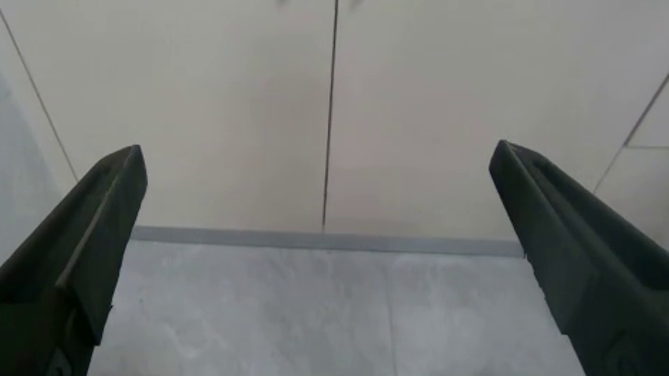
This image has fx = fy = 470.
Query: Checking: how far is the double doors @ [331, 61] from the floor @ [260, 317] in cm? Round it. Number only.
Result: 45
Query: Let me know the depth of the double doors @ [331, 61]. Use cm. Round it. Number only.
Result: 57
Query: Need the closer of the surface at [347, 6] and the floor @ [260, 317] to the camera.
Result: surface at [347, 6]
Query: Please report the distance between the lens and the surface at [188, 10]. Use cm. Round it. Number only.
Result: 52
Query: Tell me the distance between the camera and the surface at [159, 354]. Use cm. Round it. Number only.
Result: 73
